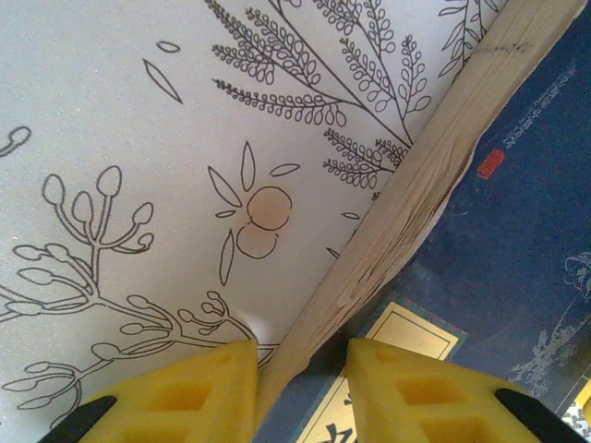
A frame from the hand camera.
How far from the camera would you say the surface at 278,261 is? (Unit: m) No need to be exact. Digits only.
0.09
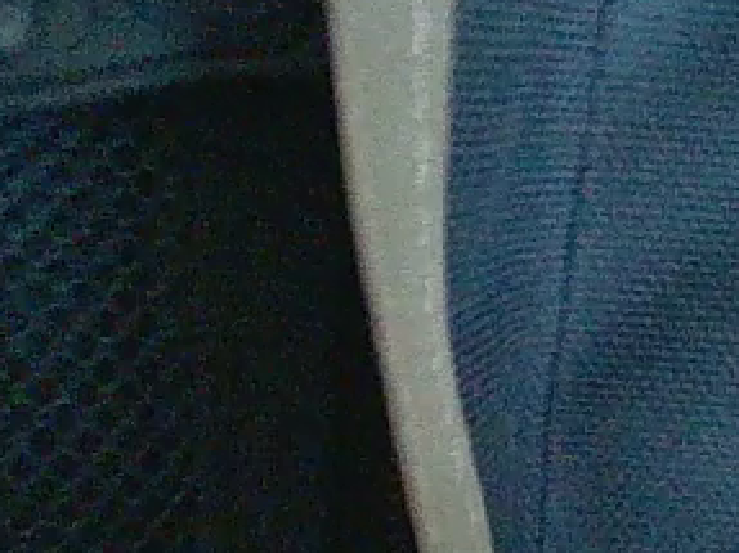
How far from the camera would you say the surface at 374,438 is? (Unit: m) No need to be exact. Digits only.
0.08
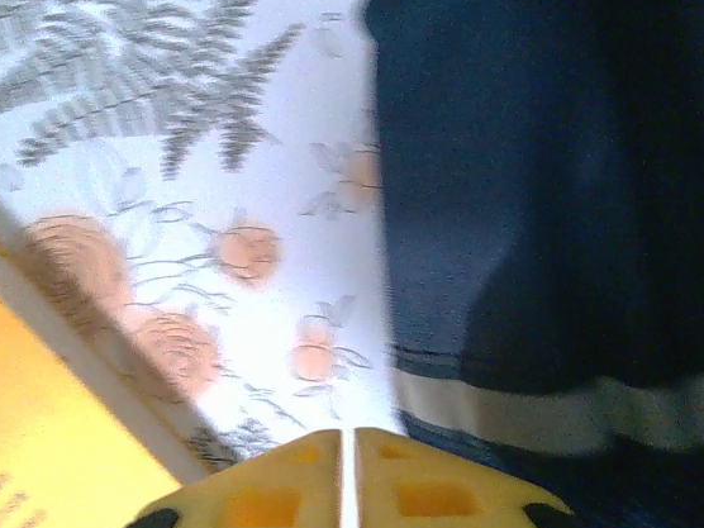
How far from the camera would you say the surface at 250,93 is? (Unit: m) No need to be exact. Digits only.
0.15
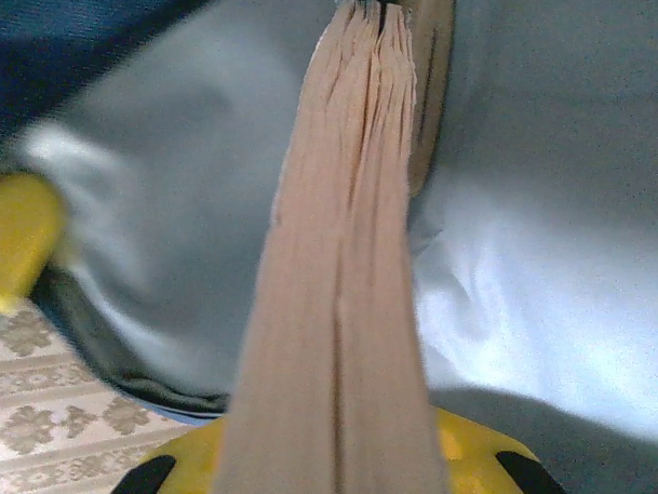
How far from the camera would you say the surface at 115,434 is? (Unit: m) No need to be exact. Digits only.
0.66
